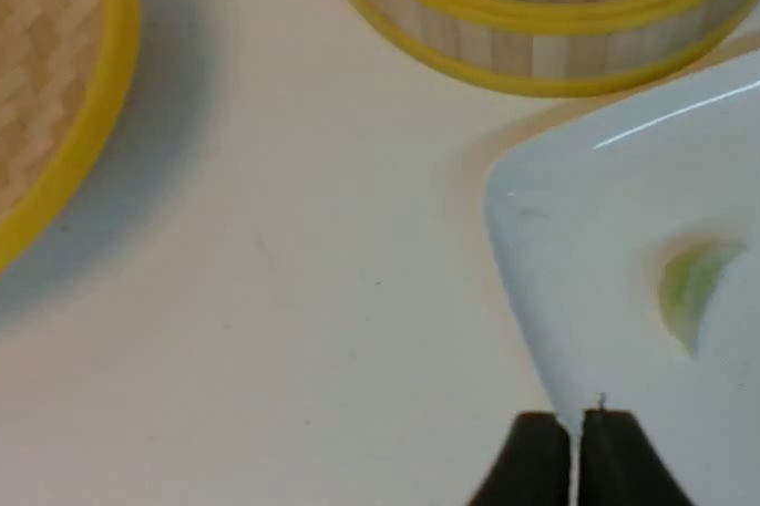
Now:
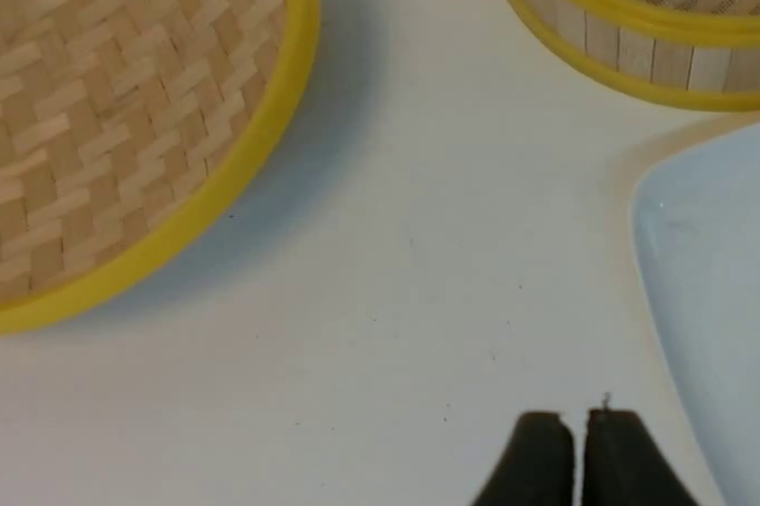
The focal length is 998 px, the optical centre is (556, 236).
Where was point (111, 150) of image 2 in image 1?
out of view
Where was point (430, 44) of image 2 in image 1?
[265, 42]
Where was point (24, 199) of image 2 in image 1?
out of view
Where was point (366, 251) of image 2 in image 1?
[209, 259]
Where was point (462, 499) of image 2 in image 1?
[324, 504]
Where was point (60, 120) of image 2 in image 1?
out of view
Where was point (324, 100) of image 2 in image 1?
[155, 104]
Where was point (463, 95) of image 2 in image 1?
[303, 93]
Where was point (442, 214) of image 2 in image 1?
[288, 215]
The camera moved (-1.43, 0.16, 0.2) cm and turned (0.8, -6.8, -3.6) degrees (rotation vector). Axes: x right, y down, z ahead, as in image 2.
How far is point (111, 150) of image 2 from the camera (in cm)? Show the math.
Match in image 1: out of view, so can't triangulate
Estimated depth ≈ 47.9 cm
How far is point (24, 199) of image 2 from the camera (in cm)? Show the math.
Match in image 1: out of view, so can't triangulate
Estimated depth ≈ 47.4 cm
